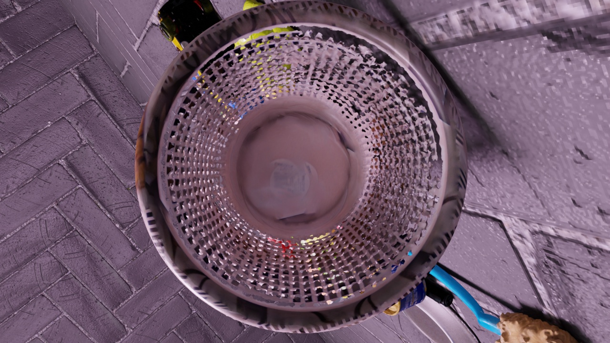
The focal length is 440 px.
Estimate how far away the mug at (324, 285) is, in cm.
99.3
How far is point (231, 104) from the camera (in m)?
0.63
